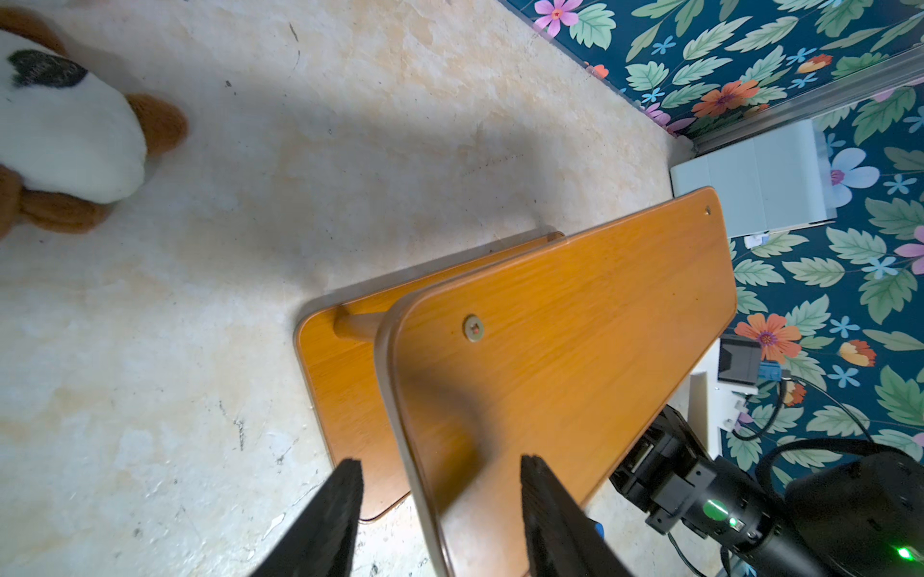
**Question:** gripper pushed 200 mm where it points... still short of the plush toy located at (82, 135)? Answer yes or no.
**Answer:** No.

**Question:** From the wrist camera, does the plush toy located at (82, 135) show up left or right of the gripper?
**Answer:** left

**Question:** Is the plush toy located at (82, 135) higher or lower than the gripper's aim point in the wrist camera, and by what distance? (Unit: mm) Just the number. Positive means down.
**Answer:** -82

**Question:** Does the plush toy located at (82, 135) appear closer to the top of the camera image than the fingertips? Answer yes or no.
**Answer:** Yes.

